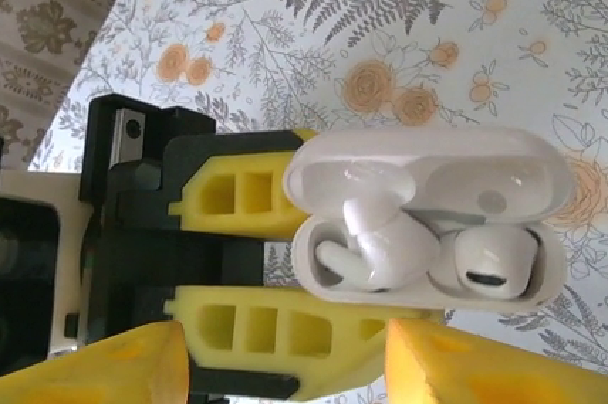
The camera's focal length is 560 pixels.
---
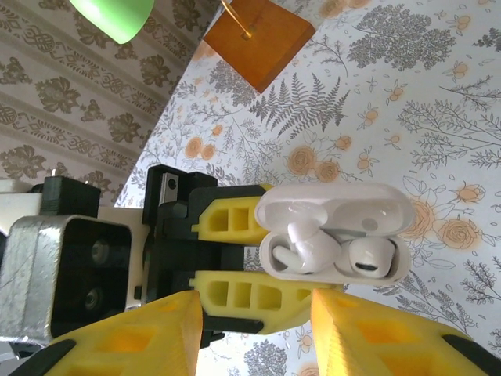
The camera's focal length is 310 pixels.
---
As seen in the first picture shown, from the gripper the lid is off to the right.
